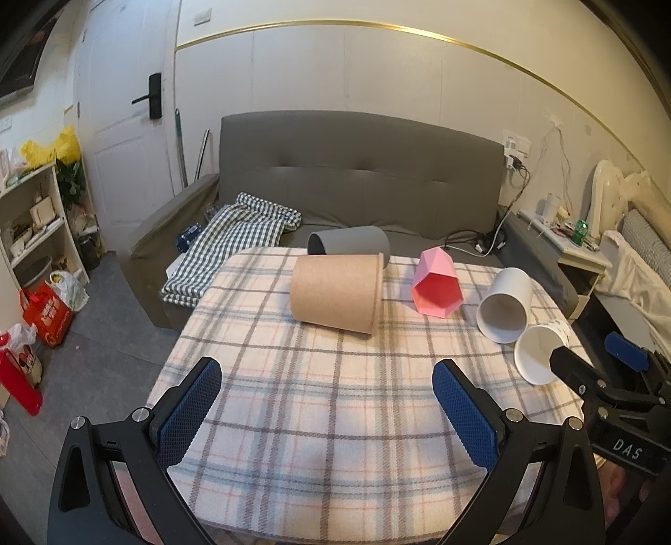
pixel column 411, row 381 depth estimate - 0.235 m
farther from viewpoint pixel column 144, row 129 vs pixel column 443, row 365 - pixel column 144, row 129
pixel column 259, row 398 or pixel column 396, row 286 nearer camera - pixel column 259, row 398
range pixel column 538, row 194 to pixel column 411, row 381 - 1.330 m
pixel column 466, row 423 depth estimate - 0.073 m
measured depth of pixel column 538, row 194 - 0.917 m
